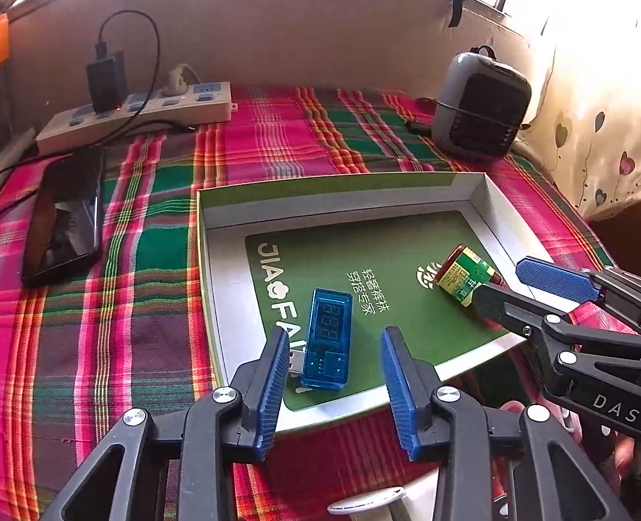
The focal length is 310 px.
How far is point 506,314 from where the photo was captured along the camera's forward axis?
12.6 cm

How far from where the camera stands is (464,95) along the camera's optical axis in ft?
0.918

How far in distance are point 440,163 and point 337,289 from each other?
0.723 ft

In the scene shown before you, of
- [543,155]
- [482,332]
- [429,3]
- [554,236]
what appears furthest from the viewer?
[543,155]

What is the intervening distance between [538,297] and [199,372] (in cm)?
25.0

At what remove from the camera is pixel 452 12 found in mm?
338

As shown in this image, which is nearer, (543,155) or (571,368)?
(571,368)

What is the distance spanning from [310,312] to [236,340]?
4.5 centimetres

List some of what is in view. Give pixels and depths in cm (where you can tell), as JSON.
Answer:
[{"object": "black phone", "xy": [66, 223]}, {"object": "blue USB meter", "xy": [327, 337], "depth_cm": 15.0}, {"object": "power strip", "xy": [144, 115], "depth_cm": 27.0}, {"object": "shallow white box", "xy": [213, 267]}]

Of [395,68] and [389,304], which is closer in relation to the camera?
[389,304]

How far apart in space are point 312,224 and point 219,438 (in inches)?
6.77

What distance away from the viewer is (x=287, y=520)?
0.340 feet

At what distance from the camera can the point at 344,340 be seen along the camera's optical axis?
0.493 feet

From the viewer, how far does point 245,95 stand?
366 mm

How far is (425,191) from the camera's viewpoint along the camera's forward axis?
0.786ft

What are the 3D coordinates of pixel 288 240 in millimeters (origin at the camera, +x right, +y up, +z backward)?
(-22, 13, -207)

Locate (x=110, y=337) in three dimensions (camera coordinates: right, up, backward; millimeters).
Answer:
(-122, -45, -144)

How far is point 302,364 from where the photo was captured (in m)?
0.142
